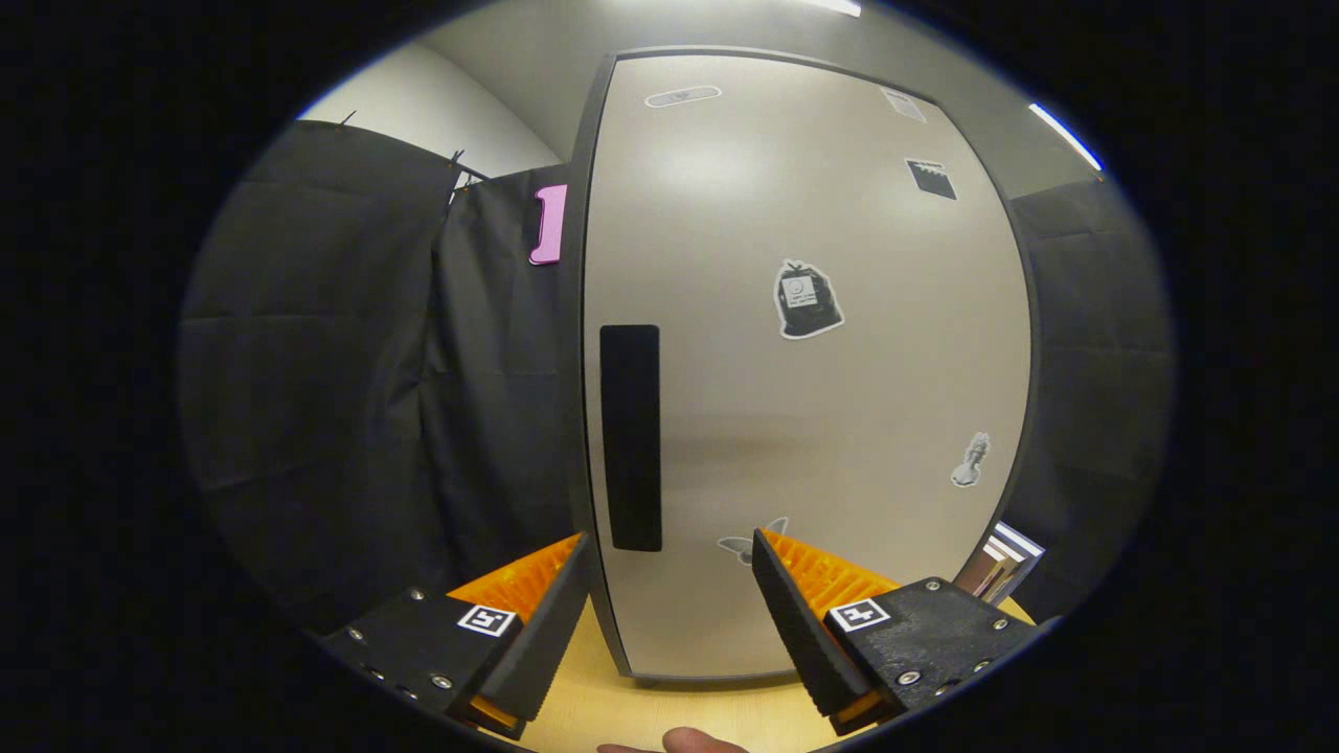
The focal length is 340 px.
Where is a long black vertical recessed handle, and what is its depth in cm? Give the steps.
Pixel: (631, 437)
Opposite edges: (603, 438), (660, 437)
Apparent size = sqrt((660 - 603)^2 + (438 - 437)^2) = 57 px
True size ≈ 3.4 cm
Depth = focal length * true size / apparent size = 340 * 3.4 / 57 = 20.3 cm
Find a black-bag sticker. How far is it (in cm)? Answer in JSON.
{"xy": [807, 301], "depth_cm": 18.5}
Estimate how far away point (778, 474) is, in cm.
19.9
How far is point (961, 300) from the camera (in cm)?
17.3
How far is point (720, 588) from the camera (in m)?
0.21
